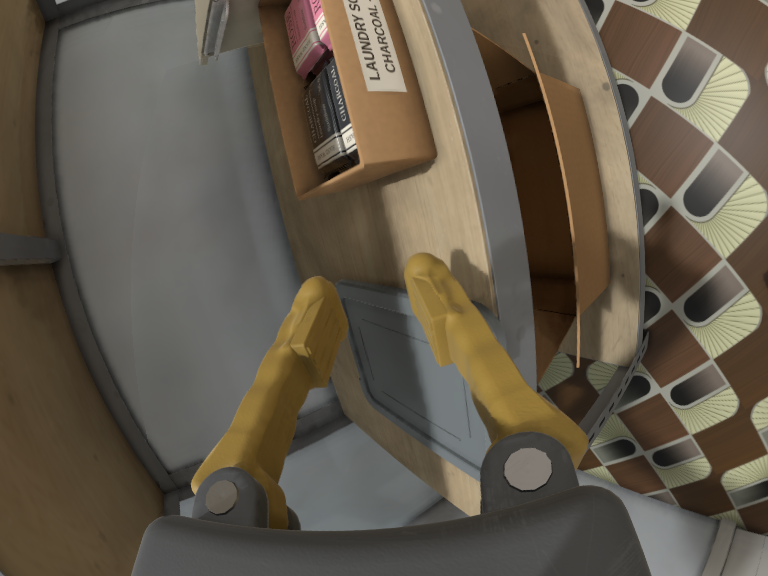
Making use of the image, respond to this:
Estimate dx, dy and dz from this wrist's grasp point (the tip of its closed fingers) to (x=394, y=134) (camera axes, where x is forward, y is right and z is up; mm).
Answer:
(31, 10, 90)

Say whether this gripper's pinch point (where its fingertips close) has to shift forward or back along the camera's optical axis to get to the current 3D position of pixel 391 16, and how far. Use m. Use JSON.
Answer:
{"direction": "forward", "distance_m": 0.022}

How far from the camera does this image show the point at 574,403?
697 mm

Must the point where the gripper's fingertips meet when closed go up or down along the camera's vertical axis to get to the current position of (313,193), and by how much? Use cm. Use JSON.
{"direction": "up", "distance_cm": 7.3}

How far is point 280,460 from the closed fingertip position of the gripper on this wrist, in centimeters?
7.7

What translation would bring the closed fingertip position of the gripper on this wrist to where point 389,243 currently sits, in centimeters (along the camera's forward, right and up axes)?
(12.9, 0.8, 4.0)

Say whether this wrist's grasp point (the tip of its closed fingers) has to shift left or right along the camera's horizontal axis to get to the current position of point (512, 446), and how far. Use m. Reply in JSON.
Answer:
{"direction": "right", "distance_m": 0.029}

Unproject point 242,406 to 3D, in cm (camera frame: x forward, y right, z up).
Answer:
(8.3, -4.1, -3.4)

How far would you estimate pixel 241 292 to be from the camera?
47.8 cm

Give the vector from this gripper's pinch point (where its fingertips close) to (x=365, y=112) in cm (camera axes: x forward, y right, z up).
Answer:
(2.0, -0.6, 9.8)

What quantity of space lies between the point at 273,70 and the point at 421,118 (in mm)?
156

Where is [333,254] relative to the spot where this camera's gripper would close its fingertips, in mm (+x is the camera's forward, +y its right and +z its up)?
(233, -55, 42)

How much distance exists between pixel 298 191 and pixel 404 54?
0.454 ft

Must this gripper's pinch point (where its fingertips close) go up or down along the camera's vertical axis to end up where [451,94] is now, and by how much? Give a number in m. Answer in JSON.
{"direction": "up", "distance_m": 0.115}

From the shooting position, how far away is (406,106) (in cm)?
17.0

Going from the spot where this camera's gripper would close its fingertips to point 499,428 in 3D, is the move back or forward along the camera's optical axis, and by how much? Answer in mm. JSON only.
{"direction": "back", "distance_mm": 73}

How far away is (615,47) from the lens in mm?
351

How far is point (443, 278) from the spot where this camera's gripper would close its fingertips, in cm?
3.4

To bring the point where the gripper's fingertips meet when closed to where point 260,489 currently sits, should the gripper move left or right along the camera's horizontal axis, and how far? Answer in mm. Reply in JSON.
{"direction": "left", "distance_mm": 24}

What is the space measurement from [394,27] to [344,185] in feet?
0.40
